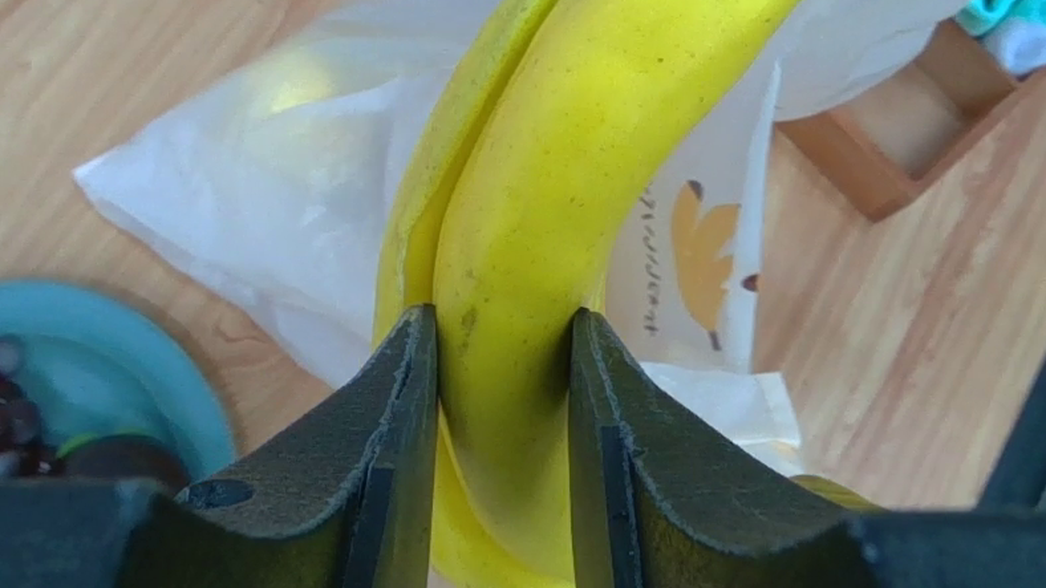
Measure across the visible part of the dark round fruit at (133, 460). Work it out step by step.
Real size ~ 4.9 cm
Endpoints: (71, 451), (185, 468)
Size in the image = sqrt((185 - 71)**2 + (468 - 451)**2) = 115 px
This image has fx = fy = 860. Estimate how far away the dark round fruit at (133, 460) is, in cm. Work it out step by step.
Distance from the camera = focal length * real size / size in the image = 860 * 4.9 / 115 = 36.6 cm
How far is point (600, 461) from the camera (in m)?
0.09
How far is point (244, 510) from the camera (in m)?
0.07
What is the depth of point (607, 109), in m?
0.12
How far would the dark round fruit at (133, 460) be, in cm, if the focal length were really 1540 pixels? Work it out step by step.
Distance from the camera = focal length * real size / size in the image = 1540 * 4.9 / 115 = 65.6 cm
